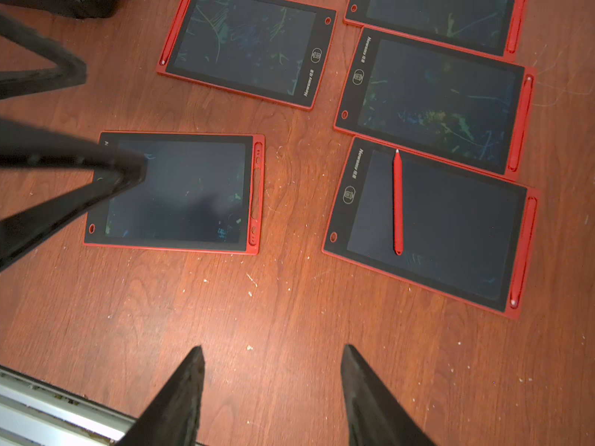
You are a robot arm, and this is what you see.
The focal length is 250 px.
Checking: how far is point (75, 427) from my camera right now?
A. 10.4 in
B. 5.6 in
A
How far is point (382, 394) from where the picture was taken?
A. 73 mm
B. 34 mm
A
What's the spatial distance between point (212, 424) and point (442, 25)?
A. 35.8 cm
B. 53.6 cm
B
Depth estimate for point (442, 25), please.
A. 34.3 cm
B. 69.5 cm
A
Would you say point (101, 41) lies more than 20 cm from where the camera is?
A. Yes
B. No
A
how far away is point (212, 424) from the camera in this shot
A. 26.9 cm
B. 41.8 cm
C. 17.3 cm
A
